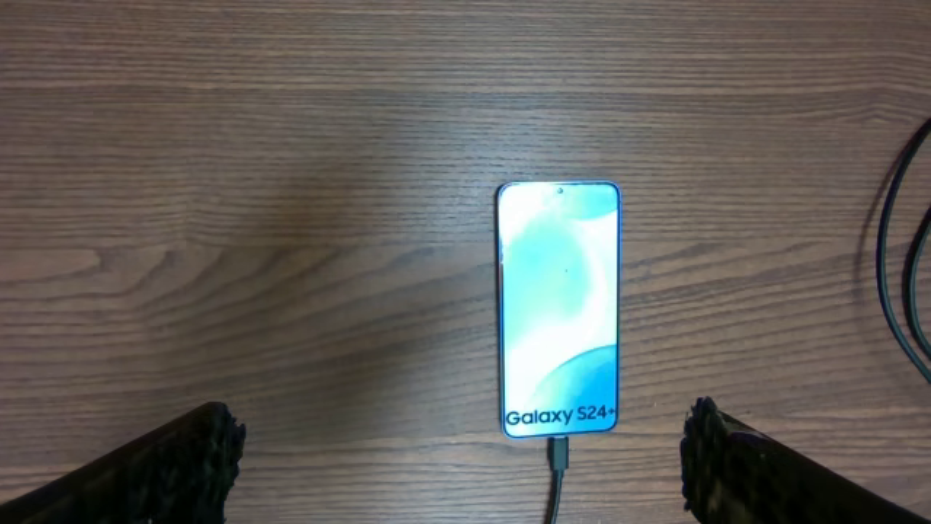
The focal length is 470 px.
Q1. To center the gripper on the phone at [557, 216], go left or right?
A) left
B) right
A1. B

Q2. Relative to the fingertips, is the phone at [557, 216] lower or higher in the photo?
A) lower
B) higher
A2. B

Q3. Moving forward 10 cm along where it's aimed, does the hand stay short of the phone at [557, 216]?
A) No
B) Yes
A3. B

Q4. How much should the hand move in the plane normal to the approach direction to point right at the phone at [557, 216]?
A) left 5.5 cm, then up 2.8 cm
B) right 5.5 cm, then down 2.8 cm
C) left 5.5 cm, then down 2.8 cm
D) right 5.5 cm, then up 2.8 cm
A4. B

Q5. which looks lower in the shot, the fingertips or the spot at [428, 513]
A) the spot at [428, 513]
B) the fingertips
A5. A

